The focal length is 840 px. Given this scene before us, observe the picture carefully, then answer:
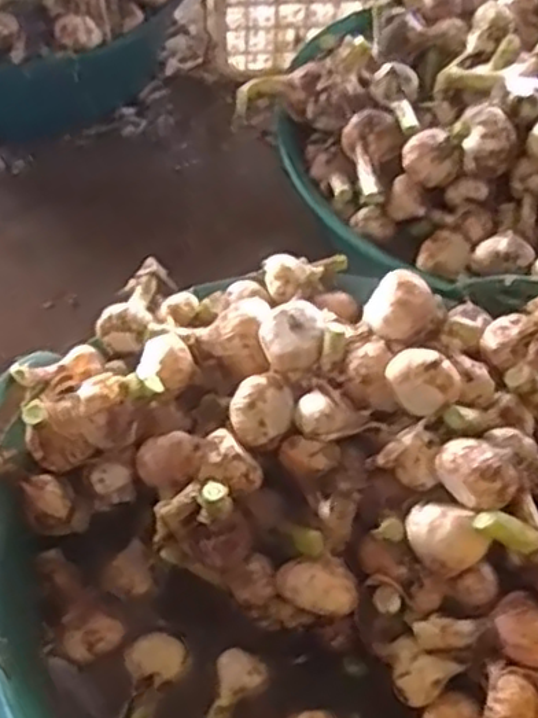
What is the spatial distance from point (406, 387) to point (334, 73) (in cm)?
43.4

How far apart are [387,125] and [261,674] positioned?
0.541 metres

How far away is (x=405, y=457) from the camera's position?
0.627 metres

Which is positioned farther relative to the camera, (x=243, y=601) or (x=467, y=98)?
(x=467, y=98)

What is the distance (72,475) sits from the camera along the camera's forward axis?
709 millimetres

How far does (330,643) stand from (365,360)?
222 mm

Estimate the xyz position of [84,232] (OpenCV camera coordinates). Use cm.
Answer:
(-24.0, -16.2, 110.7)

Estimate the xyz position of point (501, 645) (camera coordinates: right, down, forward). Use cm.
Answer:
(16.4, 20.3, 58.5)

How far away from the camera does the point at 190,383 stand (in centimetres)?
70.9

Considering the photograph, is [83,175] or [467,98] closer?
[467,98]

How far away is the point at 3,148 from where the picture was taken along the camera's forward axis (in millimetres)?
1191

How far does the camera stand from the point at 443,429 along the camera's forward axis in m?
0.628

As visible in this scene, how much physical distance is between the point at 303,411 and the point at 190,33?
2.999 feet

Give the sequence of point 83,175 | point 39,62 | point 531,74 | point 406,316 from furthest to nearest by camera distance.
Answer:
point 83,175 → point 39,62 → point 531,74 → point 406,316

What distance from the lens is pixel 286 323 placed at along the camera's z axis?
67.3cm

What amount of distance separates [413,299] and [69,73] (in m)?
0.661

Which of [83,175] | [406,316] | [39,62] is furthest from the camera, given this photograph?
[83,175]

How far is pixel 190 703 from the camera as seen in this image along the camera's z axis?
2.199 ft

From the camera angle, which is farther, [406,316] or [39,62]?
[39,62]

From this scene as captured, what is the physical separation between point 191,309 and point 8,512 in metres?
0.239

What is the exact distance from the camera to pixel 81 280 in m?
1.056

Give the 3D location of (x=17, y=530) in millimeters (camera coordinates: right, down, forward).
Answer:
(-197, 135, 654)

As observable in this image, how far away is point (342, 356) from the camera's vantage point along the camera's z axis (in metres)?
0.663
